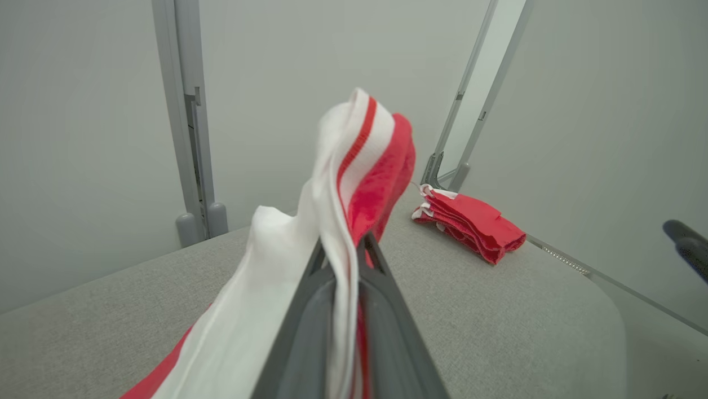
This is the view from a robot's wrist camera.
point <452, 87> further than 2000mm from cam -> no
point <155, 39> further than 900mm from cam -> no
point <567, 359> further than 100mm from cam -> yes
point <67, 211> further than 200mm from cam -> yes
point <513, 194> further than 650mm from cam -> yes
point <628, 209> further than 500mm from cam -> yes
